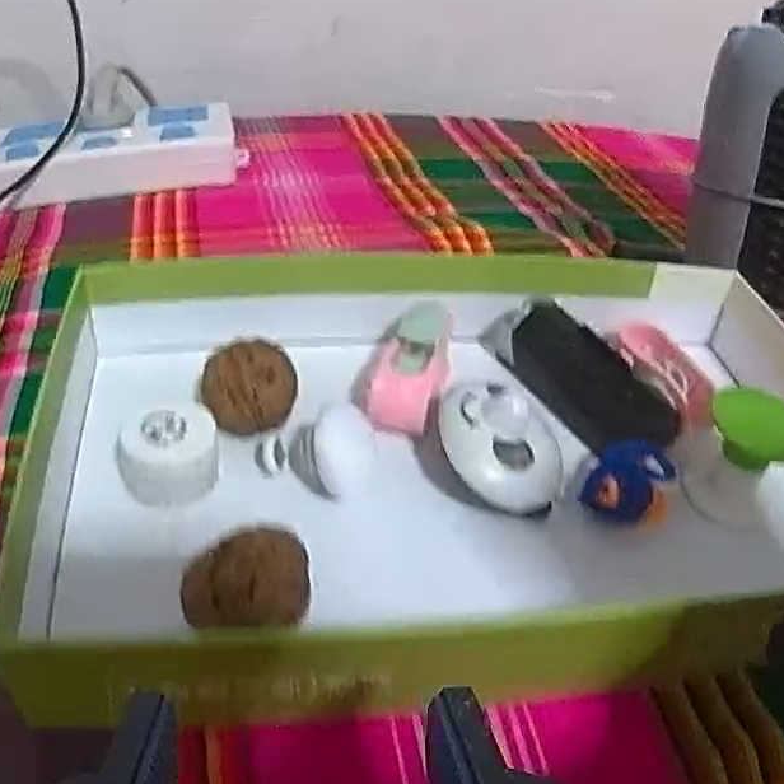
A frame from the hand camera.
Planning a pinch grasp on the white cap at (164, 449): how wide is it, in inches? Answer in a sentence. To fit around the white cap at (164, 449), the fingers should spread 1.1 inches.
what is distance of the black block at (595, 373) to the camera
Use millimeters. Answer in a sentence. From the lens, the black block at (595, 373) is about 227 millimeters away.
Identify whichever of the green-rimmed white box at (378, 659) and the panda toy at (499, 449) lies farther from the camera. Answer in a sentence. Of the green-rimmed white box at (378, 659) and the panda toy at (499, 449), the more remote from the camera is the panda toy.
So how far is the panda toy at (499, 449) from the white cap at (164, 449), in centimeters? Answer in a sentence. The segment joining the panda toy at (499, 449) and the white cap at (164, 449) has a length of 8.9 centimeters.
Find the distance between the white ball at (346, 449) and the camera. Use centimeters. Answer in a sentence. The distance from the camera to the white ball at (346, 449) is 21.3 centimeters.
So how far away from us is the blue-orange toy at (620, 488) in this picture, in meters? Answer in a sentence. From the lens, the blue-orange toy at (620, 488) is about 0.200 meters away.
